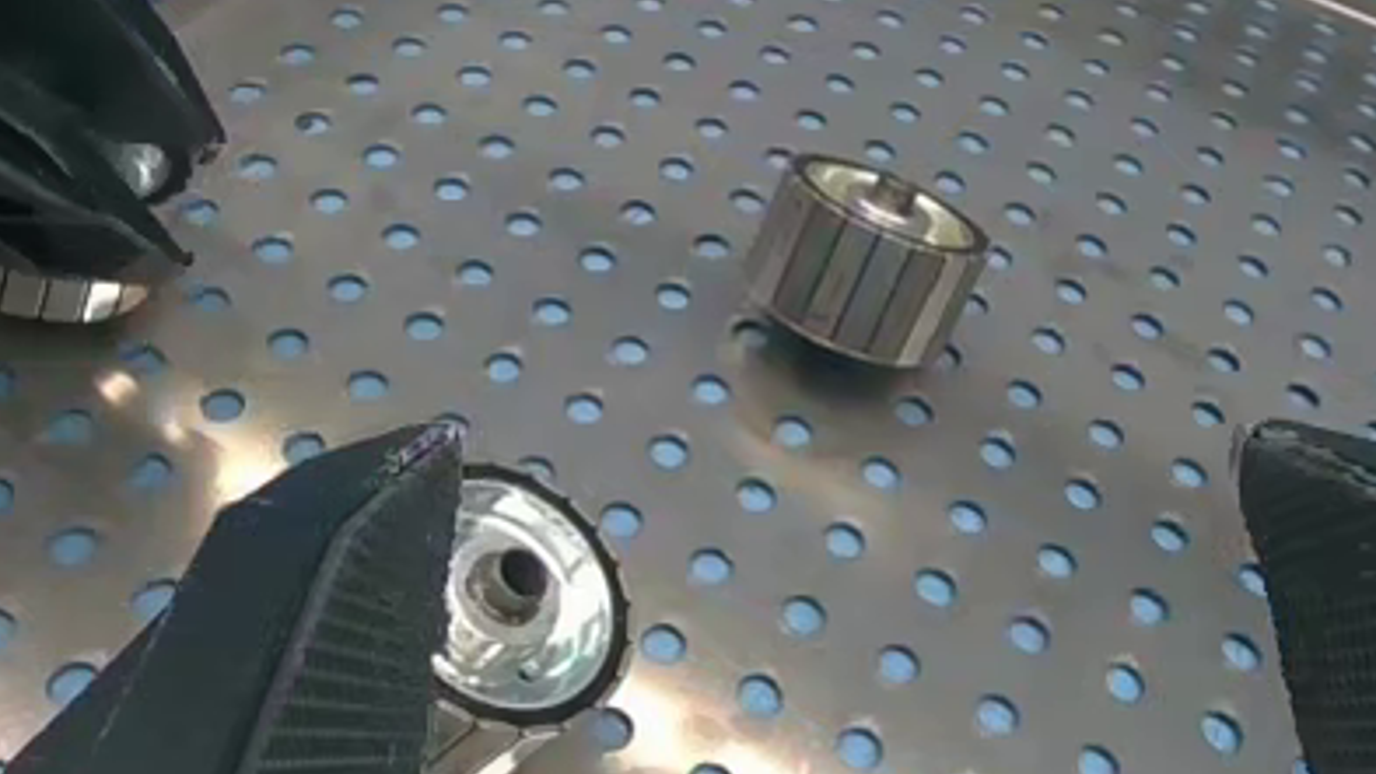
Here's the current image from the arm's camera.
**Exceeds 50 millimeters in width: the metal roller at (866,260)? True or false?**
false

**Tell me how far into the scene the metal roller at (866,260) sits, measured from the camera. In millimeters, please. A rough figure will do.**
approx. 224 millimeters

